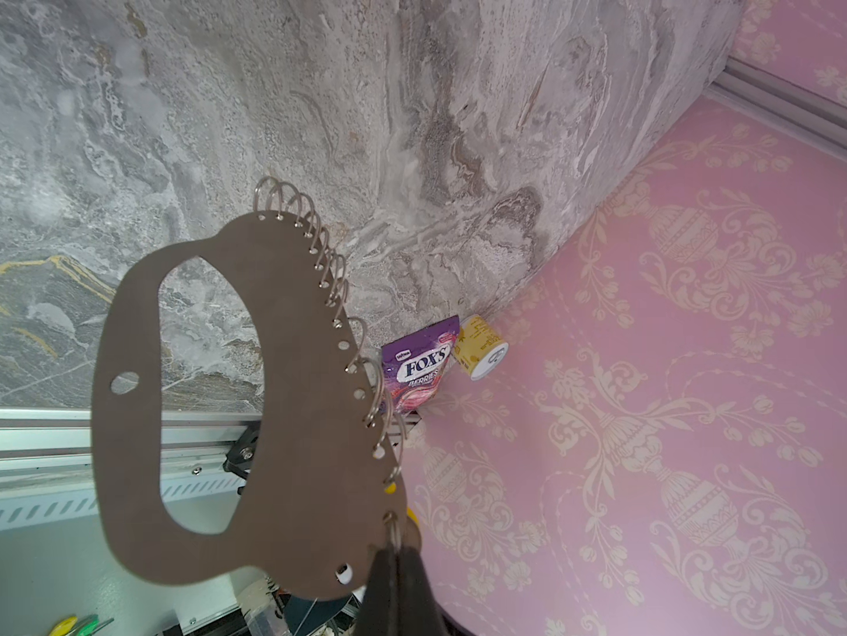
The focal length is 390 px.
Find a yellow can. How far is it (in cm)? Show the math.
Location: (480, 352)
Edge pixels: (460, 365), (494, 330)
Span in the image = √((494 − 460)² + (365 − 330)²) = 49 px
Physical span ≈ 7.0 cm
Distance = focal length × physical span ÷ span in the image = 390 × 7.0 ÷ 49 = 55.7 cm
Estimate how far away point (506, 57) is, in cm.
31.1
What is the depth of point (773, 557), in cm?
52.4
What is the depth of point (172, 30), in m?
0.181
